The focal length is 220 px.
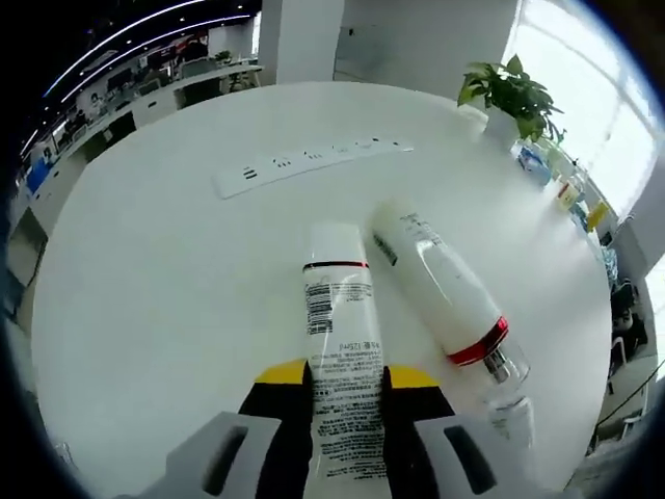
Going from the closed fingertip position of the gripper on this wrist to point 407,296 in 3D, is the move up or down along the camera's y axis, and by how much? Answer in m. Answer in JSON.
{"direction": "up", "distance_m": 0.027}

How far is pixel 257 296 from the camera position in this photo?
0.458 ft

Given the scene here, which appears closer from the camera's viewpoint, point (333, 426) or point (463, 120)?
point (333, 426)

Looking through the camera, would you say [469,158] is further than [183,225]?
Yes

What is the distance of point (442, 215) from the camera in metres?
0.22

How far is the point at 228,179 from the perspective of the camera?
206 mm

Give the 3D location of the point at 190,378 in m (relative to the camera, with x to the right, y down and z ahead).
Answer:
(-0.096, 0.073, 0.099)

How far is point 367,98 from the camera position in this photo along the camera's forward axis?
19.43 inches

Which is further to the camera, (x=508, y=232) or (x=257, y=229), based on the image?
(x=508, y=232)

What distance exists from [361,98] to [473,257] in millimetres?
547

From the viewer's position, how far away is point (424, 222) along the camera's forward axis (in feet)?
0.48

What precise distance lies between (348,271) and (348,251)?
1.5 centimetres

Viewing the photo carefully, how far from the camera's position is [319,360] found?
0.10 m

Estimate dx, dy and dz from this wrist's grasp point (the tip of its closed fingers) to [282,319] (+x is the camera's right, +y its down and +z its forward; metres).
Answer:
(-0.036, -0.015, 0.009)

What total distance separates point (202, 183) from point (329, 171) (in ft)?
0.49

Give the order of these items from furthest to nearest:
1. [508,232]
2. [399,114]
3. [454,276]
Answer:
[399,114] > [508,232] > [454,276]

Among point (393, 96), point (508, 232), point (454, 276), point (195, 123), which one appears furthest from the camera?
point (393, 96)

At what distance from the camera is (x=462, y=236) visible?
204mm

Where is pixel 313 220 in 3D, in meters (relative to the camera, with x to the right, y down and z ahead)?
(-0.025, -0.036, 0.185)

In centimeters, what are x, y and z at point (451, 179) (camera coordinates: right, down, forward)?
(15.6, -12.1, 27.2)

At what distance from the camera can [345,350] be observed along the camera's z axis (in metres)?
0.10

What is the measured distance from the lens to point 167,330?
4.42 inches

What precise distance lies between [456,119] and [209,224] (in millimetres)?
814

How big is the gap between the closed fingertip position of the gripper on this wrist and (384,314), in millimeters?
41

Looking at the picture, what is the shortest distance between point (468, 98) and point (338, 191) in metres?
0.84

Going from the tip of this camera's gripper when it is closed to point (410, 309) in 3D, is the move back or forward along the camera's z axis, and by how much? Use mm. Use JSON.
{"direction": "forward", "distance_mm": 26}

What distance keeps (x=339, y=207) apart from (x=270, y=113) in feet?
1.02
